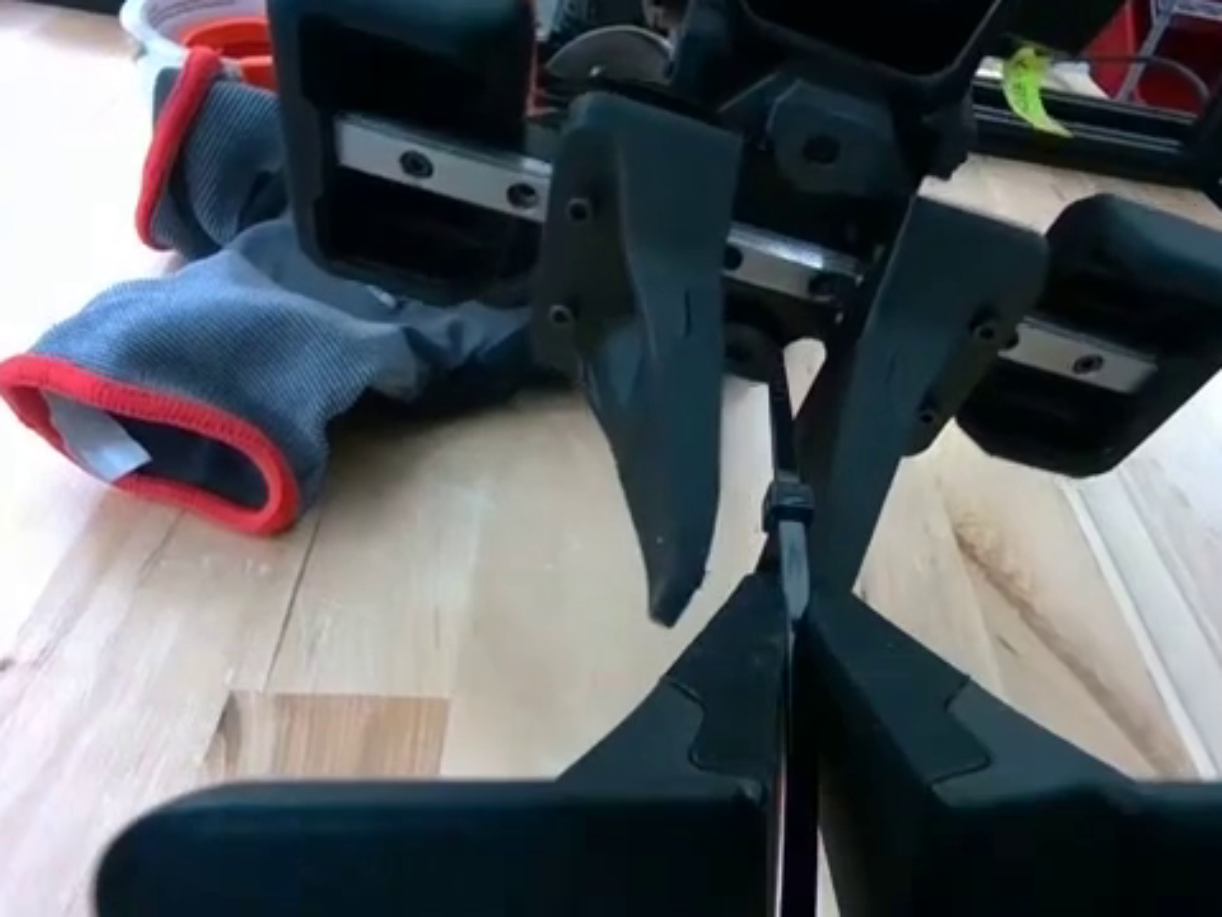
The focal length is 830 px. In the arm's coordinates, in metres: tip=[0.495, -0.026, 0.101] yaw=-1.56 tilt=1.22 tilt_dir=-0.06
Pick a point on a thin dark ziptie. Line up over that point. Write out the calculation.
Thin dark ziptie: pixel (782, 520)
Going straight down, the gripper lands at: (682, 896)
Gap right in the image ≈ 0.001 m
Gap up in the image ≈ 0.020 m
Image right, in the arm's axes = (cos(yaw), sin(yaw)) = (cos(-1.56), sin(-1.56)) = (0.011, -1.000)
Image up, in the arm's axes = (-sin(yaw), cos(yaw)) = (1.000, 0.011)
Move = gap right · image right + gap up · image up = 0.001 · (0.011, -1.000) + 0.020 · (1.000, 0.011) = (0.020, -0.001) m
Goal = tip + move = (0.495, -0.026) + (0.020, -0.001) = (0.515, -0.027) m
Distance to move = √(0.020² + (-0.001)²) = 0.02002 m
Lined up before moving (within 0.02 m)? 0.02002 ≥ 0.02, so no
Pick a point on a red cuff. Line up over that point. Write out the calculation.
Red cuff: pixel (169, 408)
Going straight down, the gripper lands at: (682, 896)
Gap right in the image ≈ -0.126 m
Gap up in the image ≈ 0.077 m
Image right, in the arm's axes = (cos(yaw), sin(yaw)) = (cos(-1.56), sin(-1.56)) = (0.011, -1.000)
Image up, in the arm's axes = (-sin(yaw), cos(yaw)) = (1.000, 0.011)
Move = gap right · image right + gap up · image up = -0.126 · (0.011, -1.000) + 0.077 · (1.000, 0.011) = (0.076, 0.127) m
Goal = tip + move = (0.495, -0.026) + (0.076, 0.127) = (0.571, 0.101) m
Distance to move = √(0.076² + 0.127²) = 0.148 m
Lined up before moving (within 0.02 m)? 0.148 ≥ 0.02, so no
